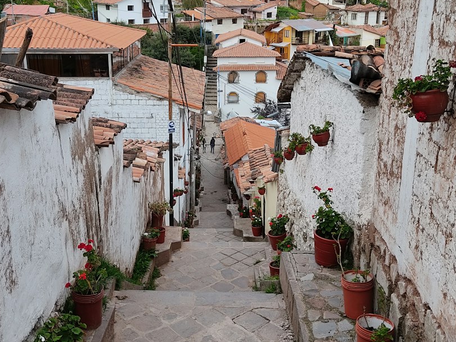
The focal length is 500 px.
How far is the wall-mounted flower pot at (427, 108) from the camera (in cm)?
345.7
